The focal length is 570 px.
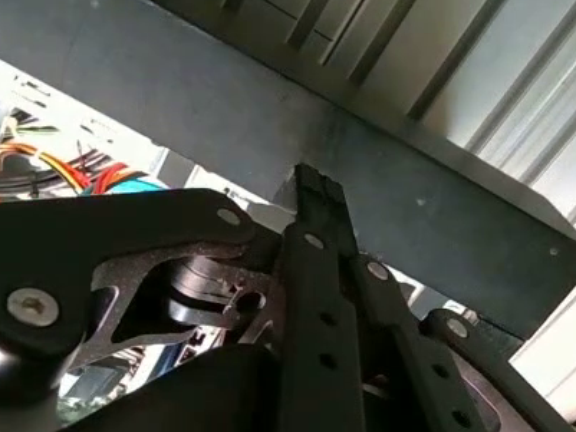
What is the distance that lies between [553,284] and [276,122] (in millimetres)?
100

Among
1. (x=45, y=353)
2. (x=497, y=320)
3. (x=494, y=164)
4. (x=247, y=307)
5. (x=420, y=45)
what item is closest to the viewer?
(x=45, y=353)

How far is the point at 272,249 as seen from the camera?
0.124m

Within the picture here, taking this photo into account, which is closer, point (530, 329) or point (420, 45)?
point (530, 329)

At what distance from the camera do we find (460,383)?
0.094 metres

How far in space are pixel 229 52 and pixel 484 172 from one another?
0.093 m

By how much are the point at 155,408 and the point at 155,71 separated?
0.111 metres

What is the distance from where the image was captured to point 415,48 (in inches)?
12.76

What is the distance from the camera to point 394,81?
332 mm

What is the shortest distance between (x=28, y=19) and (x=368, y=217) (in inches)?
4.37

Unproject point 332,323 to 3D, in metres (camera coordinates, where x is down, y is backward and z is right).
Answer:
(0.018, -0.094, 0.007)

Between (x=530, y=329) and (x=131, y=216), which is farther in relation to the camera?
(x=530, y=329)

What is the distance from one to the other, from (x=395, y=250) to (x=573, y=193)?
0.227 metres

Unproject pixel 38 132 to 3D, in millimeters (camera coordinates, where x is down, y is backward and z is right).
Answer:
(-48, -327, -145)

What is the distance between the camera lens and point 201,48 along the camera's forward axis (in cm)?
15.6

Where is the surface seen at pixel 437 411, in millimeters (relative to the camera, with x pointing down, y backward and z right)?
(29, -83, 22)

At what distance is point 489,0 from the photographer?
1.026 feet

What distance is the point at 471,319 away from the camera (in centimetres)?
18.8

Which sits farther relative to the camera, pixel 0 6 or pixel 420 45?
pixel 420 45

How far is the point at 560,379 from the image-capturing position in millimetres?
408

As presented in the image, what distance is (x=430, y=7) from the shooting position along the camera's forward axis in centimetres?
31.5

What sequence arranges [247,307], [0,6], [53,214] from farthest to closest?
[0,6], [247,307], [53,214]
